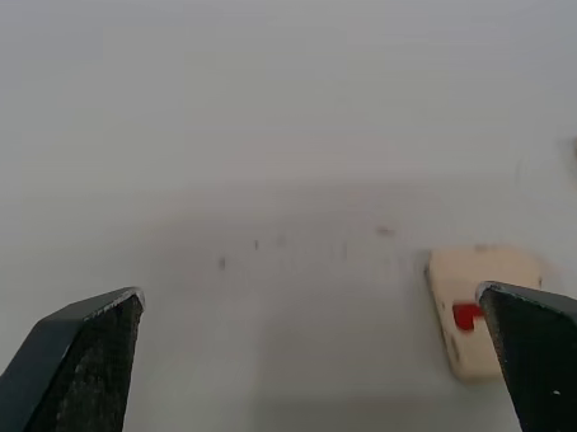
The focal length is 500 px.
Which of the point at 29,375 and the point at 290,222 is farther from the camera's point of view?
the point at 290,222

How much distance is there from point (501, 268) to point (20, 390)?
0.393ft

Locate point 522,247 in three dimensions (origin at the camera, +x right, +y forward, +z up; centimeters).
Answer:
(6.5, 14.2, -0.9)

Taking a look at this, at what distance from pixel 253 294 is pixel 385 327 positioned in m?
0.035

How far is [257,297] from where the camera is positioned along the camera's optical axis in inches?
5.22

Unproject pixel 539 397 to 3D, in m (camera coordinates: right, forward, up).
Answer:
(0.041, 0.080, -0.029)

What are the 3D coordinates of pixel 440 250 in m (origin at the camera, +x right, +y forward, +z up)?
(0.042, 0.141, -0.010)

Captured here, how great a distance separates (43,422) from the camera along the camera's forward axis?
0.057 metres

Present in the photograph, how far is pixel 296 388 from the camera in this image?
116 millimetres

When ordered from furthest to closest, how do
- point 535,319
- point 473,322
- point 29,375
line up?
point 473,322 > point 535,319 > point 29,375

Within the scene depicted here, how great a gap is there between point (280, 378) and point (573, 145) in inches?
4.89

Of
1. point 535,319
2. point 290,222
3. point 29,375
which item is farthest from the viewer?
point 290,222

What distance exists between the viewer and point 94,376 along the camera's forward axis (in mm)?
73

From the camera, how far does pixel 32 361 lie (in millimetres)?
63

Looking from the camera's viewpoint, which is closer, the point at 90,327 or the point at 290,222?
the point at 90,327

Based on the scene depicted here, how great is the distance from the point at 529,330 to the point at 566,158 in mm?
101

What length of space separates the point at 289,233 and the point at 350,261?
0.020 meters

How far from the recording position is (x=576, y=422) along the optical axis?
0.071 meters

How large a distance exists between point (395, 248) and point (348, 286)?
0.019 metres

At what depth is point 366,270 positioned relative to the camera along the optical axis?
13.8 cm

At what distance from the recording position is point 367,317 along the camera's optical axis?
0.129m

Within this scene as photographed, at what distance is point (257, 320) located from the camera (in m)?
0.128
